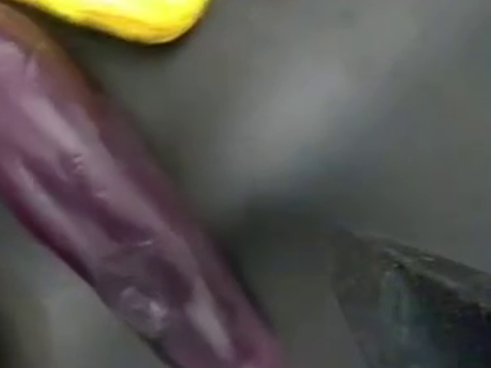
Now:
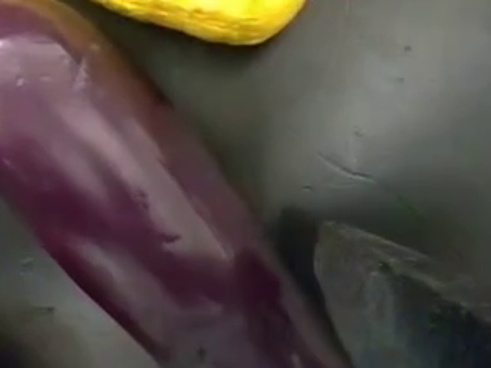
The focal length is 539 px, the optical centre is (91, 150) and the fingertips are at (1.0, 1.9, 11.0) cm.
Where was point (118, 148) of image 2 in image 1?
[66, 128]
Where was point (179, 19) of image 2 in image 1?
[108, 23]
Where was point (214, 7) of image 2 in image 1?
[134, 13]
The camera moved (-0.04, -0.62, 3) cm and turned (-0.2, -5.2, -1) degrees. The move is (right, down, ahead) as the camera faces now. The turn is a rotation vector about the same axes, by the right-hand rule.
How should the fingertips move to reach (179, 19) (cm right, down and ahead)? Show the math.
Match in image 1: (108, 23)
Lens distortion: small
Corrected for the turn = (108, 23) rotated by (0.2, 5.2, 1) degrees = (160, 21)
Disparity in x = 160 - 179 = -19 px
Pixels from centre = 160 - 91 = 69 px
Depth = (focal length · move right - pixels from centre · move ahead) / disparity = (539 · (-0.04) - 69 · 3) / (-19) = (-21.56 - 207) / (-19) = -228.56 / (-19) = 12.0 cm
Right of the camera = (x - centre x) · depth / focal length = (179 - 91) · 12.0 / 539 = 2.0 cm
Down from the camera = (y - centre y) · depth / focal length = (19 - 150) · 12.0 / 539 = -2.9 cm
Offset = (right, down, depth) - fingertips = (2.0, -2.9, 12.0) - (1.0, 1.9, 11.0) = (1.0, -4.8, 1.0) cm
Between the fingers? no
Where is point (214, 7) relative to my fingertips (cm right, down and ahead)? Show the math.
Match in image 1: (134, 13)
Lens distortion: small
Corrected for the turn = (134, 13) rotated by (0.2, 5.2, 1) degrees = (186, 11)
Disparity in x = 186 - 214 = -28 px
Pixels from centre = 186 - 91 = 95 px
Depth = (focal length · move right - pixels from centre · move ahead) / disparity = (539 · (-0.04) - 95 · 3) / (-28) = (-21.56 - 285) / (-28) = -306.56 / (-28) = 10.9 cm
Right of the camera = (x - centre x) · depth / focal length = (214 - 91) · 10.9 / 539 = 2.5 cm
Down from the camera = (y - centre y) · depth / focal length = (7 - 150) · 10.9 / 539 = -2.9 cm
Offset = (right, down, depth) - fingertips = (2.5, -2.9, 10.9) - (1.0, 1.9, 11.0) = (1.5, -4.8, -0.1) cm
Between the fingers? no
